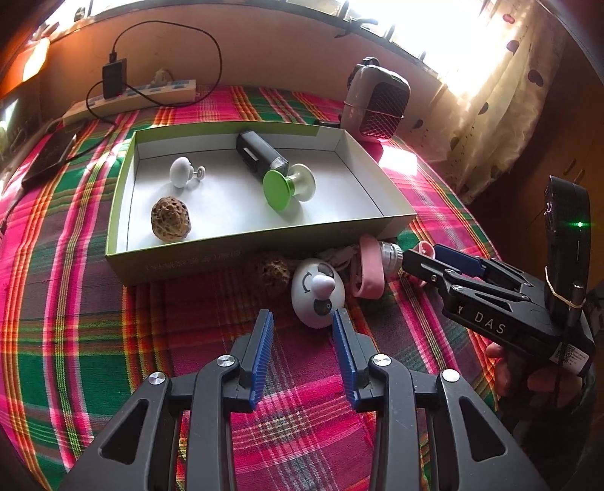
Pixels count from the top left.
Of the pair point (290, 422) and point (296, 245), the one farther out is point (296, 245).
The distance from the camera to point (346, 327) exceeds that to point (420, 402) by 38 mm.
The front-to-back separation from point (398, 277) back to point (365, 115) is 96 mm.
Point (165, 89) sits 252 mm from the camera.
